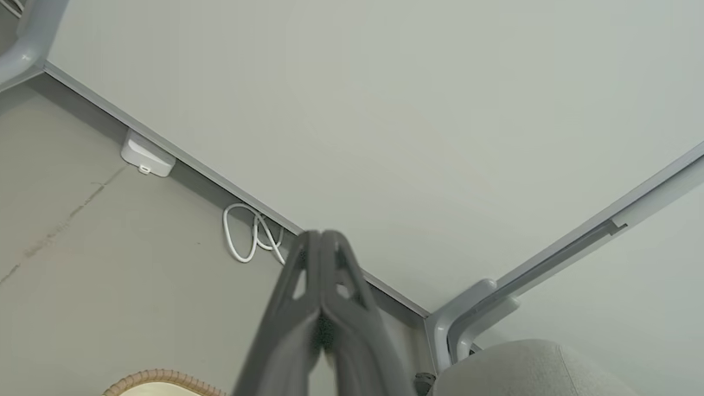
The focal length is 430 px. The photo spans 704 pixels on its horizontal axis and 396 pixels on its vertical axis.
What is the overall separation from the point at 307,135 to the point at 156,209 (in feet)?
0.96

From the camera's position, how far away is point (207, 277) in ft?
2.29

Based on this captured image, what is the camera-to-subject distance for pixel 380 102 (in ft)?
2.30

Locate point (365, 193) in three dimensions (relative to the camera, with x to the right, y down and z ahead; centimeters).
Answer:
(2.6, -0.8, 79.5)

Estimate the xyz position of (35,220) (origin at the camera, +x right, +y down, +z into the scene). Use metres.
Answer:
(-0.440, 0.030, 0.557)

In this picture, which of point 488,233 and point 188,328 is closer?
point 188,328

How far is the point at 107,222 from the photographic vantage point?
2.086ft

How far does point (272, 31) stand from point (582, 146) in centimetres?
54.8

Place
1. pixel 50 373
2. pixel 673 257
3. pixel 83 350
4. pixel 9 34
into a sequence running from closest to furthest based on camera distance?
pixel 50 373 < pixel 83 350 < pixel 9 34 < pixel 673 257

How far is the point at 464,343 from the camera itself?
0.98m

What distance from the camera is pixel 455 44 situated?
649 mm

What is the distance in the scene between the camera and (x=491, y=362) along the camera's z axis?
2.213 feet

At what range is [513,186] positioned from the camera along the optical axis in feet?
2.56

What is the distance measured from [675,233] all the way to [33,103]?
1195 mm

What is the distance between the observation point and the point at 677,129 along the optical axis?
2.342ft

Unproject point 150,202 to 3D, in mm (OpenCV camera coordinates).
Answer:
(-352, 8, 720)

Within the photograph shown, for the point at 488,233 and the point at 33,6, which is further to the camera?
the point at 488,233

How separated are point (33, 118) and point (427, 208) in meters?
0.70

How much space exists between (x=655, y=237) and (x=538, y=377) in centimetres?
43.4

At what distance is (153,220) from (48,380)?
308 millimetres

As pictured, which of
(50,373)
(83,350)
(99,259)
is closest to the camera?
(50,373)

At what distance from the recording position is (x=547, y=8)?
2.032ft

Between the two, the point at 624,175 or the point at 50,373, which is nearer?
the point at 50,373
